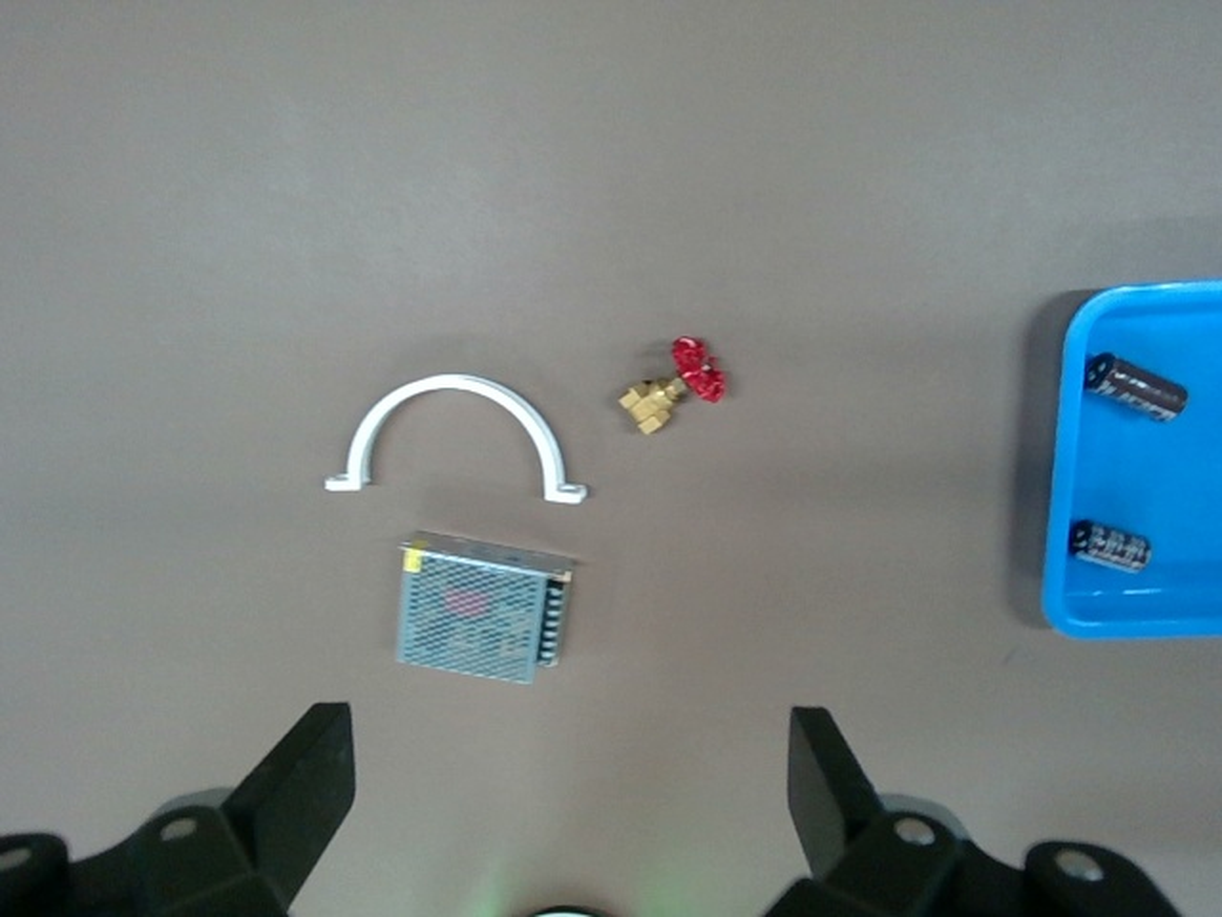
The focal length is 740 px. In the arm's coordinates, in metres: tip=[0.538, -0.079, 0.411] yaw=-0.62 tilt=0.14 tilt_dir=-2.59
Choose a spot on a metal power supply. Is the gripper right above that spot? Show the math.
Metal power supply: pixel (478, 606)
Spot straight below the gripper: (633, 430)
Gap right in the image ≈ -0.123 m
Gap up in the image ≈ -0.134 m
Image right, in the arm's axes = (cos(yaw), sin(yaw)) = (cos(-0.62), sin(-0.62)) = (0.814, -0.581)
Image up, in the arm's axes = (-sin(yaw), cos(yaw)) = (0.581, 0.814)
Move = gap right × image right + gap up × image up = -0.123 × (0.814, -0.581) + (-0.134) × (0.581, 0.814) = (-0.178, -0.038) m
Target = tip + move = (0.538, -0.079) + (-0.178, -0.038) = (0.360, -0.117) m
Length of the move = √((-0.178)² + (-0.038)²) = 0.182 m
Lined up (within 0.02 m)? 0.182 ≥ 0.02, so no
